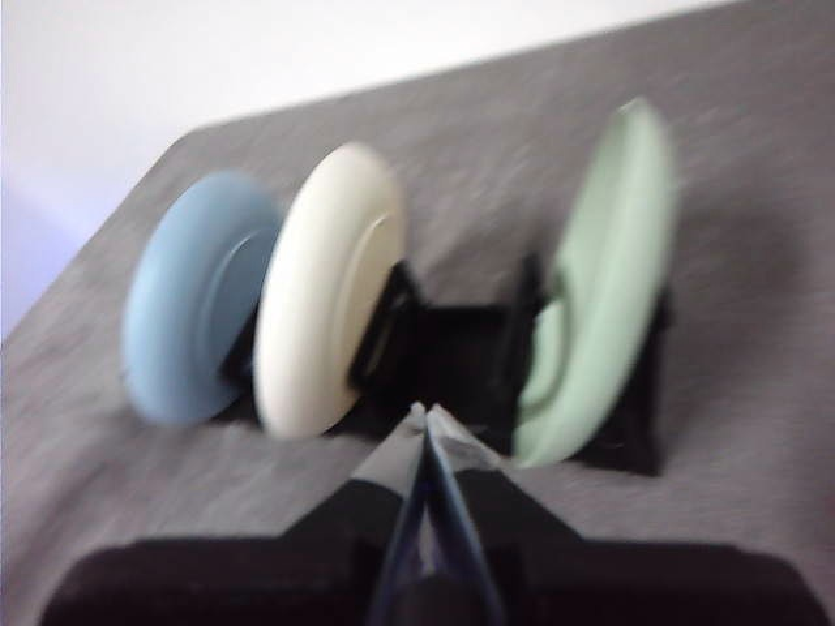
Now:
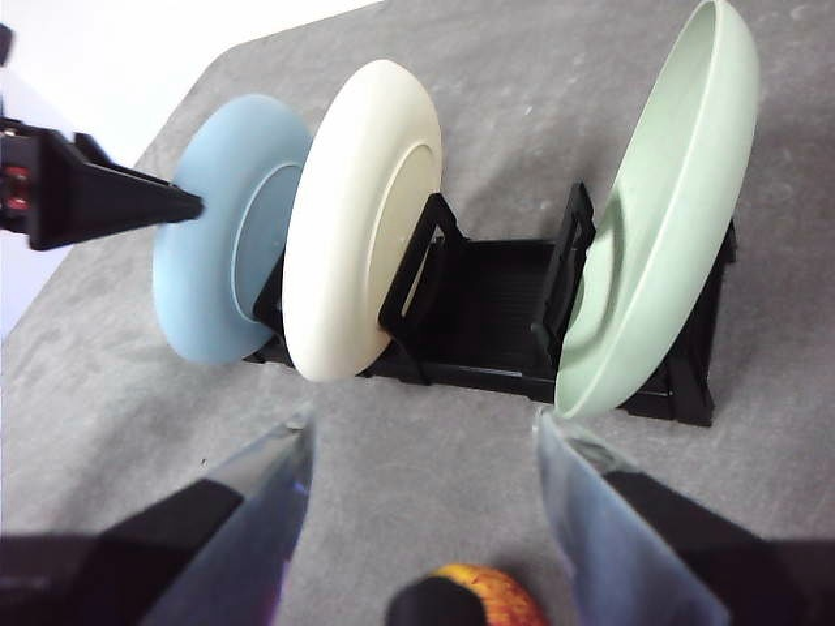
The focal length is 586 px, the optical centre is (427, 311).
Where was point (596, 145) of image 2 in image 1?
[542, 223]
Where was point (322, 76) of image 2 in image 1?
[289, 154]
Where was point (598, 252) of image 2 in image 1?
[548, 317]
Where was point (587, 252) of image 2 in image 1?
[538, 317]
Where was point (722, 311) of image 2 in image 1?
[659, 370]
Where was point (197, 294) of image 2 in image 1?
[168, 355]
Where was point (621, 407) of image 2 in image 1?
[576, 459]
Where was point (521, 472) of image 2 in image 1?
hidden
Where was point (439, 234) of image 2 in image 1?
[402, 300]
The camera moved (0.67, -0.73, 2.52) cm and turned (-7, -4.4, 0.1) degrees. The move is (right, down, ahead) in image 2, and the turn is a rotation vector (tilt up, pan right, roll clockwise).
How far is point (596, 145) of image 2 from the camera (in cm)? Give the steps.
Same point in image 1: (542, 223)
Lens distortion: small
With the camera's turn undone = (542, 223) rotated by (7, 4.4, -0.1) degrees = (593, 145)
Parallax in x = 593 − 596 = -3 px, too small to triangulate
Depth ≈ 45.8 cm
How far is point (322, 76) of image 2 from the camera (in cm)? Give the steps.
Same point in image 1: (289, 154)
Lens distortion: small
With the camera's turn undone = (289, 154) rotated by (7, 4.4, -0.1) degrees = (331, 78)
Parallax in x = 331 − 322 = 9 px, too small to triangulate
Depth ≈ 75.4 cm
